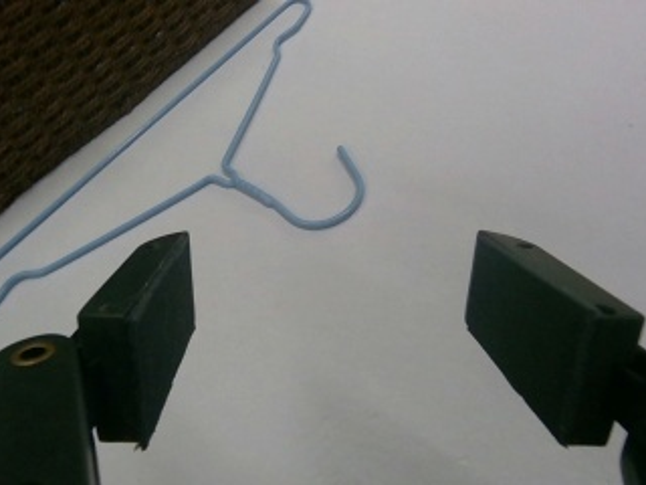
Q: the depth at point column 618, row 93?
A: 10.0 in.
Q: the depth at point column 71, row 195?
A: 12.3 in.
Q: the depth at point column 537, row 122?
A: 10.0 in.
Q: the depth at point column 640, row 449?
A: 2.7 in.
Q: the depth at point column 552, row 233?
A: 8.4 in.
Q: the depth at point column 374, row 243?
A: 9.1 in.
